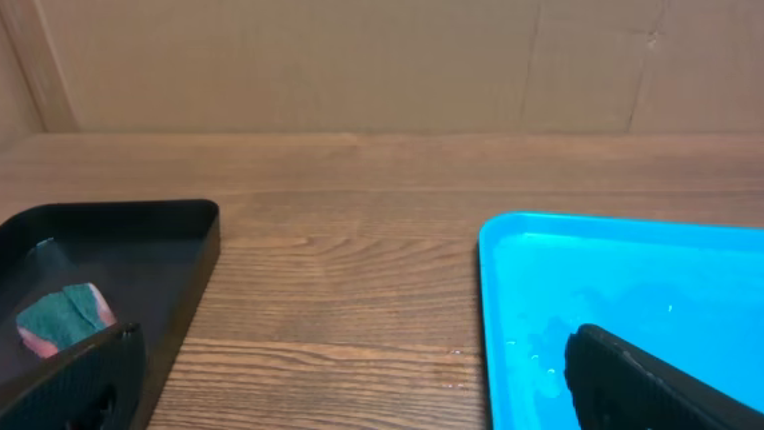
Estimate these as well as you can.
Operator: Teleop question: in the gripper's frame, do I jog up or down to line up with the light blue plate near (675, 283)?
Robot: Down.
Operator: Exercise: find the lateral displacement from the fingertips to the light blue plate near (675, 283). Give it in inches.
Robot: 9.7 in to the right.
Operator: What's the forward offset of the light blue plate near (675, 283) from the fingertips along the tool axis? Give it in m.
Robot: 0.199 m.
